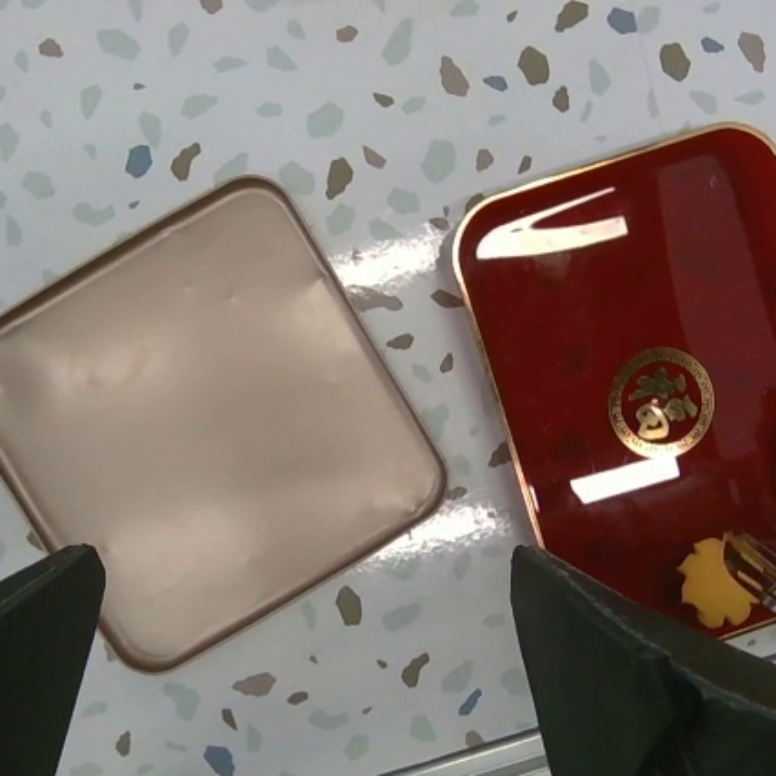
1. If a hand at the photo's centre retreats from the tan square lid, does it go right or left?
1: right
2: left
1
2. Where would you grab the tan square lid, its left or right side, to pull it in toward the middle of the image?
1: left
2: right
2
